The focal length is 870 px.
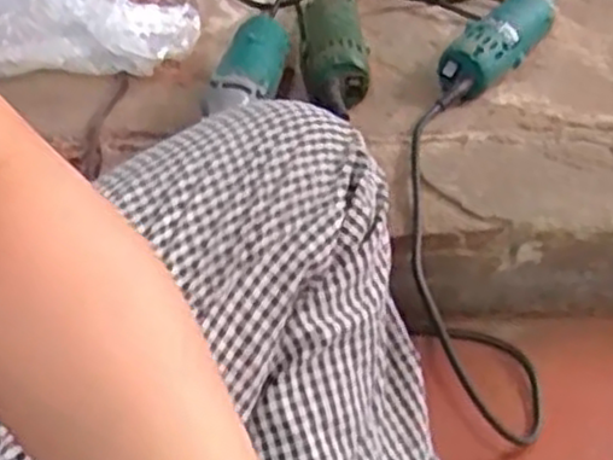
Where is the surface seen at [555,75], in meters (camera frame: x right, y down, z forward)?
(0.243, -0.151, 0.844)

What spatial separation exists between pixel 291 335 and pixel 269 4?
1.658 feet

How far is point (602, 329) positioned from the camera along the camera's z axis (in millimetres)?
683

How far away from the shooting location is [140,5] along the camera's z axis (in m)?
0.743

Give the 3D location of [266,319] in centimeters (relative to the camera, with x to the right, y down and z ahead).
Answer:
(-2.2, 4.8, 46.7)

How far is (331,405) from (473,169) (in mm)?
253

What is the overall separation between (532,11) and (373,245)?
1.394 ft

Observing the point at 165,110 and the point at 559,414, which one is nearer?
the point at 559,414

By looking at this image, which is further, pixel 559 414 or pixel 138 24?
pixel 138 24

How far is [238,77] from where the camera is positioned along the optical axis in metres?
0.669

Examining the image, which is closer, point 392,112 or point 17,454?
point 17,454

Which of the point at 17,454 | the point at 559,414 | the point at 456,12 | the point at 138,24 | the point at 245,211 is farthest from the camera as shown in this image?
the point at 456,12

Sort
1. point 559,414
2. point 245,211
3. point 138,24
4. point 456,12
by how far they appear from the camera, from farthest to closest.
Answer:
point 456,12
point 138,24
point 559,414
point 245,211

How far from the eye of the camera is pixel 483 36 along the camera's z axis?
76.8cm

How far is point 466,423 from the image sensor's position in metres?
0.627

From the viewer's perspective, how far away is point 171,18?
0.772 metres

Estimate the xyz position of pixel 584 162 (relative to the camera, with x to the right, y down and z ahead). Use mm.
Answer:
(220, -53, 684)

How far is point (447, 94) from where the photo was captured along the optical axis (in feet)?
2.522

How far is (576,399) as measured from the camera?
0.639 m

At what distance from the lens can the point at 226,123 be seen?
1.730 feet

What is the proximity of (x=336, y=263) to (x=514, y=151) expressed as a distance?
257 millimetres

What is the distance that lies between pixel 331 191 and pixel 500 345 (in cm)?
24.2

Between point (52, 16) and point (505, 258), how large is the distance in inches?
17.61
